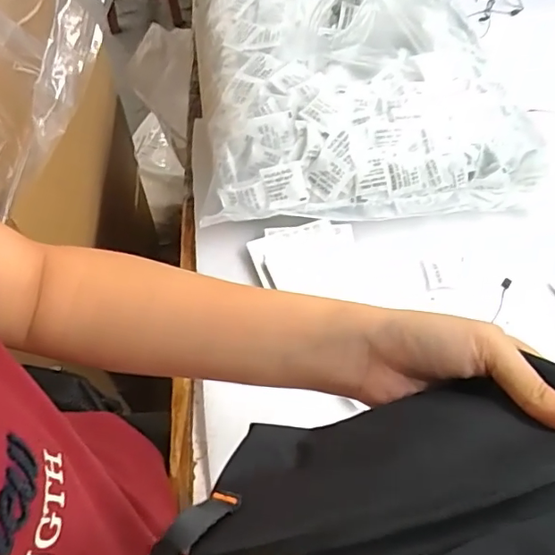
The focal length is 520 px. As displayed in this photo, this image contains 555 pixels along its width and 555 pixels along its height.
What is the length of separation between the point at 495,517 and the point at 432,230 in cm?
36.5

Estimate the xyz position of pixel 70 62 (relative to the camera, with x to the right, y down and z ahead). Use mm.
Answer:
(-164, -170, 405)

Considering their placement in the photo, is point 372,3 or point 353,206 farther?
point 372,3

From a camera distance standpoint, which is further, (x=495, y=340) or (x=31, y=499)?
(x=495, y=340)

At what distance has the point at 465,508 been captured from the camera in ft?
0.665

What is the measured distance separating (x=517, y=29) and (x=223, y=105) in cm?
60.8

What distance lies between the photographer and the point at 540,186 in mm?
551

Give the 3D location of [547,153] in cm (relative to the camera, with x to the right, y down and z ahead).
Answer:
(29.3, -13.5, 55.0)

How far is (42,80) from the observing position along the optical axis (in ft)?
1.291

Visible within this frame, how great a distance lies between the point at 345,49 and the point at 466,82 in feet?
0.440

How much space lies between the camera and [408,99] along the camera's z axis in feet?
1.723

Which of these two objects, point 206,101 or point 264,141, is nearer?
point 264,141

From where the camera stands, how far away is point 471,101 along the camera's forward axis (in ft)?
1.735

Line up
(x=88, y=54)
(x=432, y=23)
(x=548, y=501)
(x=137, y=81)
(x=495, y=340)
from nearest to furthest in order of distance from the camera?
1. (x=548, y=501)
2. (x=495, y=340)
3. (x=88, y=54)
4. (x=432, y=23)
5. (x=137, y=81)

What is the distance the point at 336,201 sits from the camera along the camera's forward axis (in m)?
0.520

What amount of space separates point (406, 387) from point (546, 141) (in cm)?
41.5

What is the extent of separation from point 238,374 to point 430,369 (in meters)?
0.112

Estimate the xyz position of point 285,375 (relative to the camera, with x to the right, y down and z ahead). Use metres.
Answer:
(0.005, 0.056, 0.298)

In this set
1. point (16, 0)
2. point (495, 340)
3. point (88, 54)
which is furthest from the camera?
point (16, 0)

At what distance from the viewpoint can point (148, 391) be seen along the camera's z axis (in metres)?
0.728

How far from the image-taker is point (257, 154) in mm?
510

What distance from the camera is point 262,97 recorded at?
1.725 feet

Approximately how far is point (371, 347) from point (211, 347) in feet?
0.308
